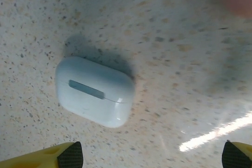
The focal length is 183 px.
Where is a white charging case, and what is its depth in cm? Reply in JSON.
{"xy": [95, 91], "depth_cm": 12.0}
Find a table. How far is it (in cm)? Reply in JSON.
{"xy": [195, 86], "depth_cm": 12.1}
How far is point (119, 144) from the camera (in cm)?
16.2
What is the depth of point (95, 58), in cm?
13.5
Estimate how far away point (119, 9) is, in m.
0.116
